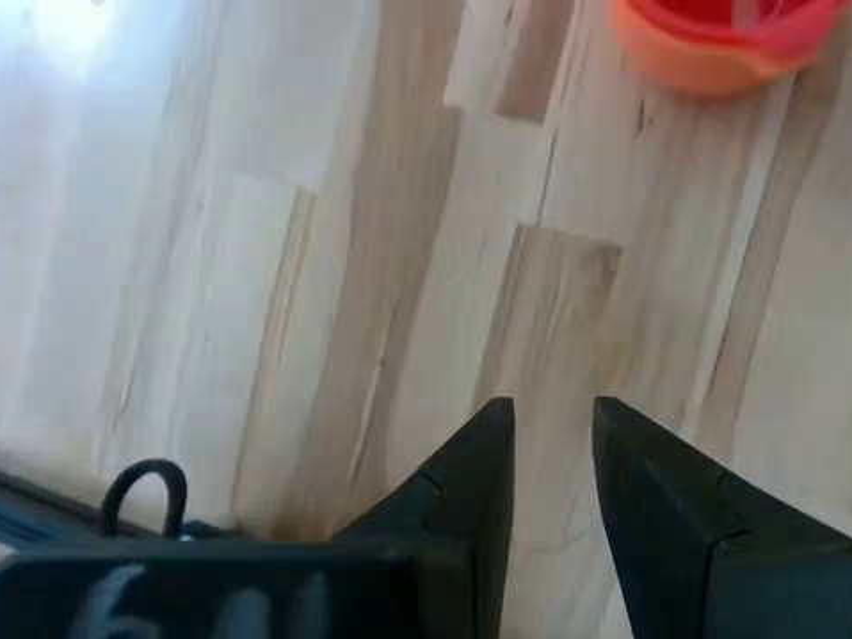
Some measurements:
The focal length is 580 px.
Tell me how much farther the gripper must advance to line up with the orange-red cup at (710, 56).
A) 93 mm B) 145 mm C) 59 mm D) 228 mm
A

To point directly at the orange-red cup at (710, 56), which way does the arm need to shift in the wrist camera view, upward or downward?
A) up B) down
A

In the left-right direction, how far is the orange-red cup at (710, 56) from the fingers?
A) left: 51 mm B) right: 51 mm
B

